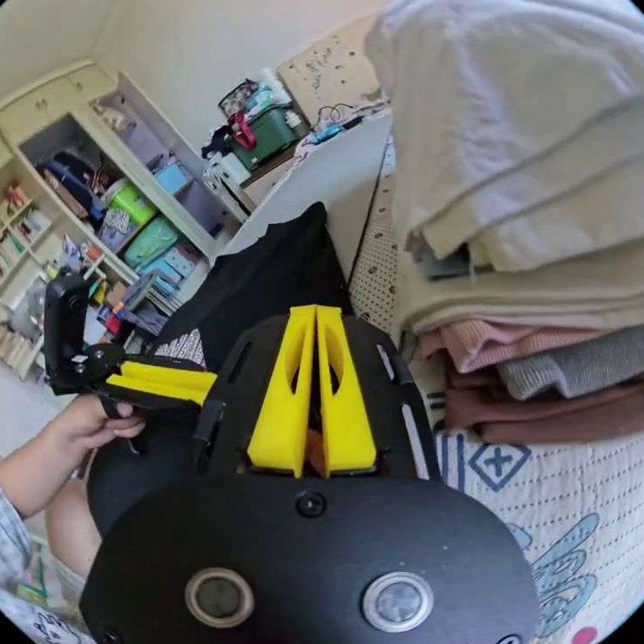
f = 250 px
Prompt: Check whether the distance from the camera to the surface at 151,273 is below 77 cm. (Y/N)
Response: N

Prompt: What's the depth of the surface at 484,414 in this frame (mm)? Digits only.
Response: 155

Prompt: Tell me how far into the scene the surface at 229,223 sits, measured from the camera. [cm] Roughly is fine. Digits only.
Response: 344

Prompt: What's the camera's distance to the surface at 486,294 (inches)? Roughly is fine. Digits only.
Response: 6

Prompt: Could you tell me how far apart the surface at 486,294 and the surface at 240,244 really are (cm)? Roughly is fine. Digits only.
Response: 81

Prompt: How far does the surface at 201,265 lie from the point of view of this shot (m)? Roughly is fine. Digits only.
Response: 2.95

